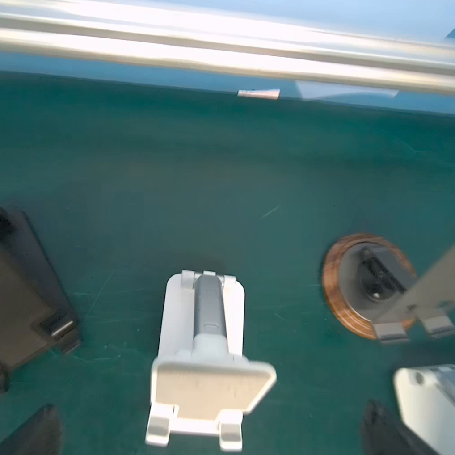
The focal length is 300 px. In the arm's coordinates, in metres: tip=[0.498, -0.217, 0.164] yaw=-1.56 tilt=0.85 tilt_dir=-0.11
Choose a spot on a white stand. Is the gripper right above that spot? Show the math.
White stand: at (208, 386)
Where the gripper would land: (188, 399)
Offset right in the picture ≈ 0.010 m
Offset up in the picture ≈ 0.007 m
Picture right, in the arm's axes = (cos(yaw), sin(yaw)) = (cos(-1.56), sin(-1.56)) = (0.011, -1.000)
Picture up, in the arm's axes = (-sin(yaw), cos(yaw)) = (1.000, 0.011)
Move = offset right · picture right + offset up · picture up = 0.010 · (0.011, -1.000) + 0.007 · (1.000, 0.011) = (0.007, -0.010) m
Target = tip + move = (0.498, -0.217) + (0.007, -0.010) = (0.505, -0.227) m
Distance to move = √(0.007² + (-0.010)²) = 0.012 m
Lined up (within 0.02 m)? 0.012 < 0.02, so yes
